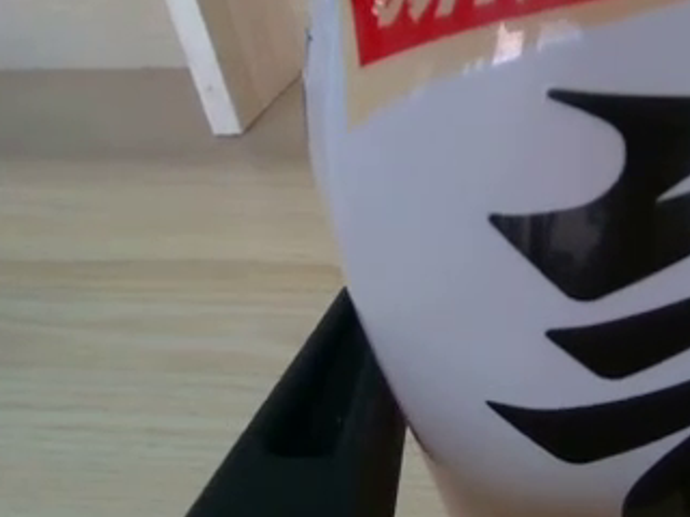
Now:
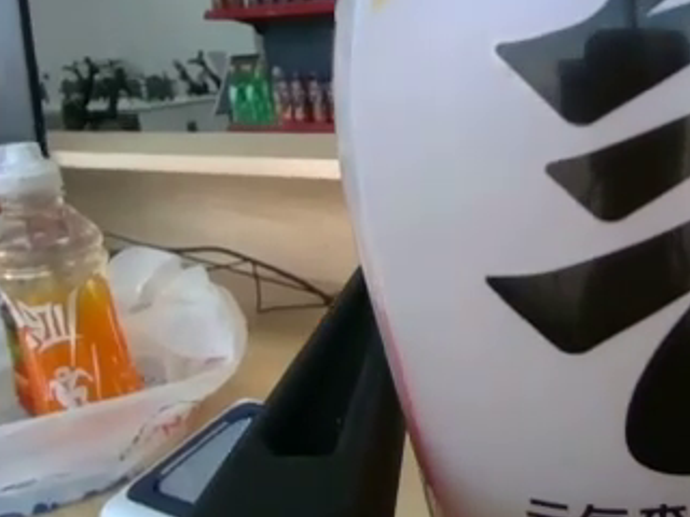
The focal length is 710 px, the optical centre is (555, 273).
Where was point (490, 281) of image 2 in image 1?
moved
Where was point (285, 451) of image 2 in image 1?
on the gripper
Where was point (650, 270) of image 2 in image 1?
moved
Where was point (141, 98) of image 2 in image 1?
out of view
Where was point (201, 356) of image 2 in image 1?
out of view
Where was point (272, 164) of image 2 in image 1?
out of view
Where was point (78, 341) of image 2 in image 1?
out of view
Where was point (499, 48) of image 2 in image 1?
moved
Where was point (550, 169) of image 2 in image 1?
moved
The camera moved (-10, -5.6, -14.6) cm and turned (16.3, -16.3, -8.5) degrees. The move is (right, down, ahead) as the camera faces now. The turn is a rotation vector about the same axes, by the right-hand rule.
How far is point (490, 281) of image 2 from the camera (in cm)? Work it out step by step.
Match in image 1: it moved, so can't triangulate
Depth by eye ≈ 6.8 cm
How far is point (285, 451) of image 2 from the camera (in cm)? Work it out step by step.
Match in image 1: it moves with the camera, so can't triangulate
Depth by eye ≈ 8.4 cm
